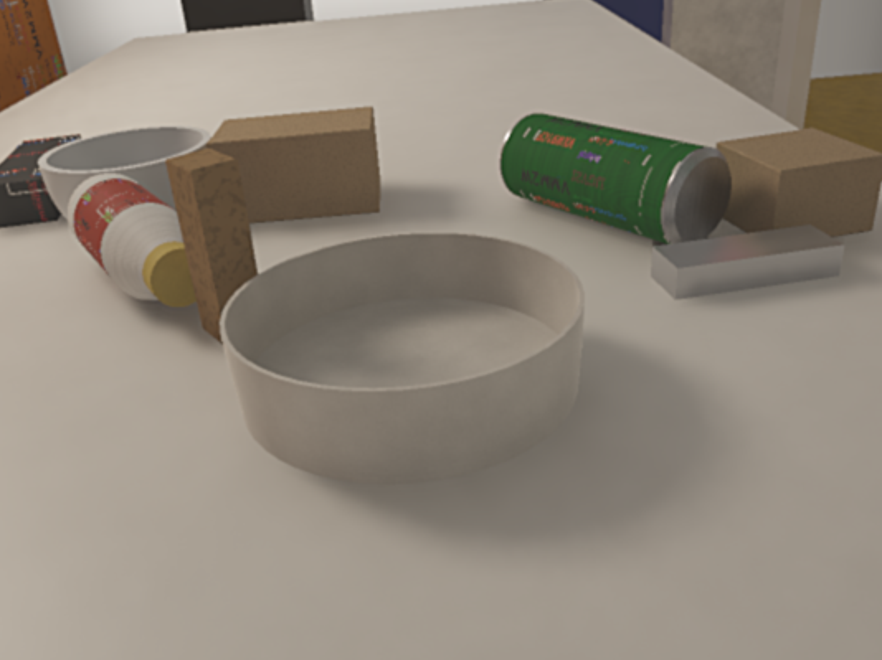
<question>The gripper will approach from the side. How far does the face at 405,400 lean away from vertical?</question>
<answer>Roughly 1 deg</answer>
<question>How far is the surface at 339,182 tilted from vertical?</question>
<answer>Roughly 0 deg</answer>
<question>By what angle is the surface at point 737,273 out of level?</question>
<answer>Roughly 90 deg</answer>
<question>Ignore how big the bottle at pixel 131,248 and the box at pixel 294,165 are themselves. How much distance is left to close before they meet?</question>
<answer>Roughly 4.2 centimeters</answer>
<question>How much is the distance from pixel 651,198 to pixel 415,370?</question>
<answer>Roughly 17.1 centimeters</answer>
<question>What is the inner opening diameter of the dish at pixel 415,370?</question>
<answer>Roughly 14.0 centimeters</answer>
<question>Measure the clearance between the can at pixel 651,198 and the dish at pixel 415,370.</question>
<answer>Roughly 9.8 centimeters</answer>
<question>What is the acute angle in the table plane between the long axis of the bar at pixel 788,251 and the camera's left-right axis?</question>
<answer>Roughly 11 deg</answer>
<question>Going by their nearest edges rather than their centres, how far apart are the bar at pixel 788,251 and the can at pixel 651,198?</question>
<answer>Roughly 1.7 centimeters</answer>
